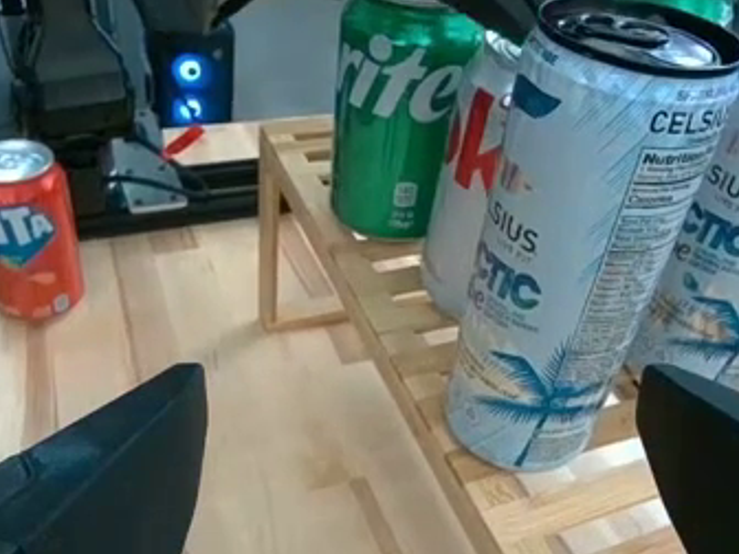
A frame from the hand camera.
Prompt: Quick one: the surface at 201,245 or the surface at 689,273, which is farther out from the camera?
Response: The surface at 201,245.

Prompt: Of the two, the surface at 396,29 and the surface at 632,194, which is closest to the camera?
Response: The surface at 632,194.

Prompt: Identify whichever of the surface at 128,295 and the surface at 190,71 lies farther from the camera.
Response: The surface at 190,71.

Prompt: Tell me if the surface at 614,357 is nearer to the camera than 9.3 cm. True or false?
Response: False.

Prompt: Measure the straight-line distance from the surface at 128,295 to the surface at 632,194. Answer in cm.
Response: 46.0 cm.

